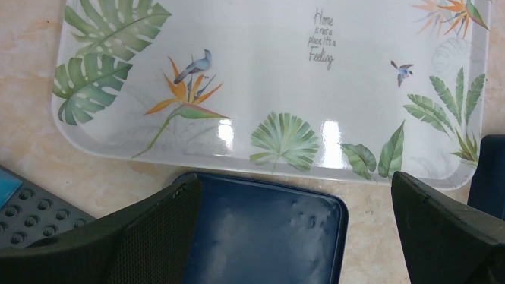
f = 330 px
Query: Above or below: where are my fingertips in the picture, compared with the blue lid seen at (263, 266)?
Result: Above
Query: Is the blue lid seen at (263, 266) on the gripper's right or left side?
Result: left
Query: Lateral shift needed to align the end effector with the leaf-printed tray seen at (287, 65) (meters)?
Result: 0.010 left
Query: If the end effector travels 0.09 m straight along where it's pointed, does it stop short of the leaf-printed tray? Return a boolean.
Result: True
